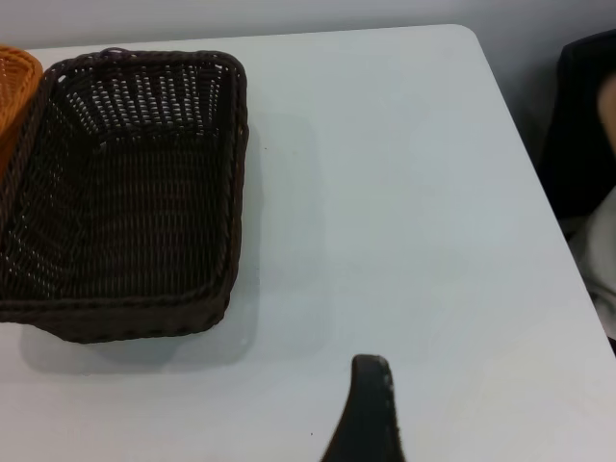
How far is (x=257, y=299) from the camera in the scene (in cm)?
52.0

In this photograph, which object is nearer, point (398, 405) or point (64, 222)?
point (398, 405)

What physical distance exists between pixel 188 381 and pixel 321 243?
0.174 meters

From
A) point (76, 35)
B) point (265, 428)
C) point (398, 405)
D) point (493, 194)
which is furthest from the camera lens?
point (76, 35)

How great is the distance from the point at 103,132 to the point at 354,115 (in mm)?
272

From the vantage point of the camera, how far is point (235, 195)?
47.1cm

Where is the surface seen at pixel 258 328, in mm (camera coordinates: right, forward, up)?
(-38, 504, -80)

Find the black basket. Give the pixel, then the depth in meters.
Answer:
(126, 192), 0.588 meters

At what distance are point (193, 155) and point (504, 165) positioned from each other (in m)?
0.322

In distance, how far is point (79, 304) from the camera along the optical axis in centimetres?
41.8

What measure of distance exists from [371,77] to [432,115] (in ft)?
0.288

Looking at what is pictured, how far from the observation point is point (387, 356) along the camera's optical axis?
48.6 centimetres

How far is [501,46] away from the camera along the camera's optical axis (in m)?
0.822

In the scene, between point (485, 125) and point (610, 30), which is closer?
point (485, 125)

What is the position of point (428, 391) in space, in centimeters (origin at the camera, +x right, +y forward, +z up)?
(9.9, 46.5, -12.3)

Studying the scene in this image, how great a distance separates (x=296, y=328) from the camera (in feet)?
1.652

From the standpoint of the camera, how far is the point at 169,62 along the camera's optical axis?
0.583 meters

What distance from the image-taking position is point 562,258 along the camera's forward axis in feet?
1.772
